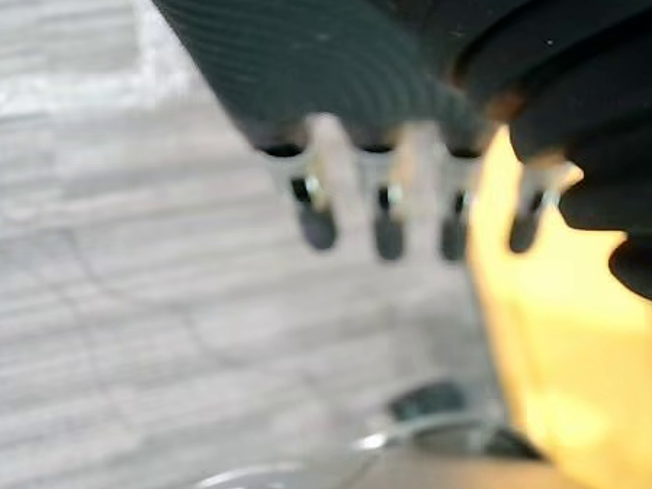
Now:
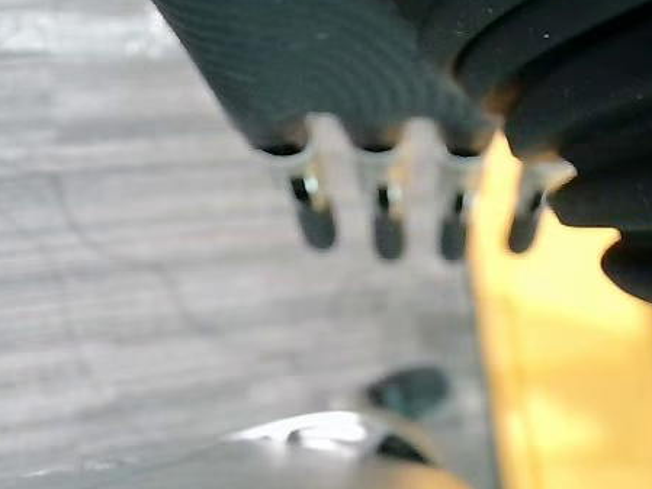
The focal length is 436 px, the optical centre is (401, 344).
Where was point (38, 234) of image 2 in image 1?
[55, 289]
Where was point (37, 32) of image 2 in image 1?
[35, 94]
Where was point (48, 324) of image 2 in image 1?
[73, 375]
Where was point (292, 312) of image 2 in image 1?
[306, 340]
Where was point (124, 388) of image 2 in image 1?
[151, 429]
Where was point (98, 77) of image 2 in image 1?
[98, 132]
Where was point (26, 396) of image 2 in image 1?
[58, 447]
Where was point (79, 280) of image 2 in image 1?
[98, 330]
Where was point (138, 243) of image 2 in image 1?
[152, 287]
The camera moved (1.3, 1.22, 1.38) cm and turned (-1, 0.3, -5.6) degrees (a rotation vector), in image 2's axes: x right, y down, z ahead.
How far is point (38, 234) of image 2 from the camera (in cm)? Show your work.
Match in image 1: (55, 289)
Lens distortion: small
Without the rotation = (55, 289) rotated by (1, -0.3, 5.6) degrees = (58, 247)
Parallax in x = 58 - 38 = 20 px
Pixels from centre = 58 - 401 = -343 px
Depth = (focal length * move right - pixels from centre * move ahead) / parallax = (436 * 1.3 - (-343) * 1.38) / 20 = (566.8 - (-473.34)) / 20 = 1040.14 / 20 = 52.0 cm
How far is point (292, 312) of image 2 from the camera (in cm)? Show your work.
Match in image 1: (306, 340)
Lens distortion: small
Without the rotation = (306, 340) rotated by (1, -0.3, 5.6) degrees = (305, 323)
Parallax in x = 305 - 292 = 13 px
Pixels from centre = 305 - 401 = -96 px
Depth = (focal length * move right - pixels from centre * move ahead) / parallax = (436 * 1.3 - (-96) * 1.38) / 13 = (566.8 - (-132.48)) / 13 = 699.28 / 13 = 53.8 cm
